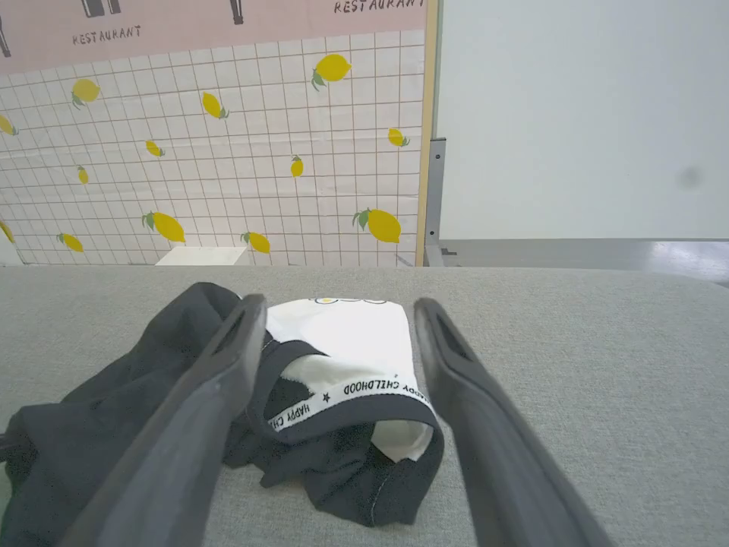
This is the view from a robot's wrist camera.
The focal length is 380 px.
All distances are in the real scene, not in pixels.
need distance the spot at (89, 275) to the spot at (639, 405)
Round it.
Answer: 59 cm
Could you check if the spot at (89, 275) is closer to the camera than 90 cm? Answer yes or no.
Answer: yes
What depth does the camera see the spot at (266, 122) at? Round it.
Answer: 84 cm
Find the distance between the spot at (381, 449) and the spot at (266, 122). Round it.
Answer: 80 cm
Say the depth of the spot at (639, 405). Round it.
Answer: 26 cm
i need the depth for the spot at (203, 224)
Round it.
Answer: 98 cm
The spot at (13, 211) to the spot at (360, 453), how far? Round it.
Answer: 134 cm
